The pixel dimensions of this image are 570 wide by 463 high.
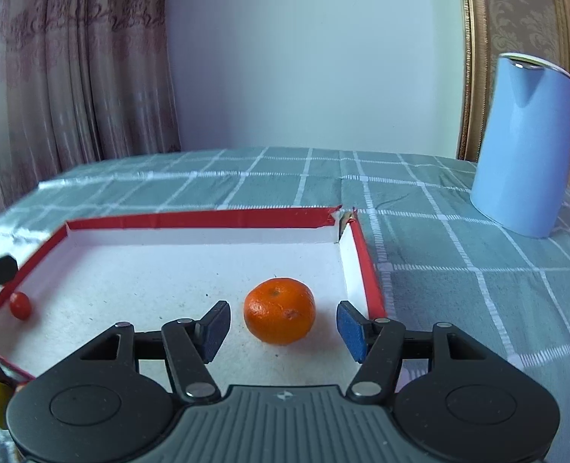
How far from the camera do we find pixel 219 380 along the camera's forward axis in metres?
0.148

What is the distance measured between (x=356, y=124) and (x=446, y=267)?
2.799 ft

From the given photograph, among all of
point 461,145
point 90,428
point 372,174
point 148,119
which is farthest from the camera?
point 148,119

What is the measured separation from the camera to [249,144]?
3.839ft

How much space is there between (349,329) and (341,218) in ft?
0.505

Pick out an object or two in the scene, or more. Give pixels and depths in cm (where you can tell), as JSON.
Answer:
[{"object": "tablecloth", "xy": [457, 286], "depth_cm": 20.4}, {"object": "small tomato", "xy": [20, 305]}, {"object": "jug", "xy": [523, 146]}, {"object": "tray", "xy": [196, 218], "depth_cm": 26.1}, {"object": "mandarin", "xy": [279, 310], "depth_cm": 15.7}]

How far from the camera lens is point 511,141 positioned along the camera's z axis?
256mm

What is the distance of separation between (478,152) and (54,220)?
41.90 inches

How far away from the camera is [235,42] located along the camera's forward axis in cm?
95.0

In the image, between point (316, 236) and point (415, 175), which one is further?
point (415, 175)

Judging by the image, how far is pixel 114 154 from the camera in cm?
93.9

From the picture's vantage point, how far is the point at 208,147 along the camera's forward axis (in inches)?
49.38

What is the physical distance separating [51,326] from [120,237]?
128mm

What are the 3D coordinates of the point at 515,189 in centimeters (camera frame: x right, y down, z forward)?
(28.9, -5.6, 26.5)

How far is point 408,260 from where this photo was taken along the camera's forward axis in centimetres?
23.7

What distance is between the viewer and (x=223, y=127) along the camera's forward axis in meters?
1.175

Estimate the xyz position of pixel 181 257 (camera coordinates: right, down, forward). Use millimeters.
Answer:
(-97, 24, 251)

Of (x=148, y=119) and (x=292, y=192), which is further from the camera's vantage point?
(x=148, y=119)
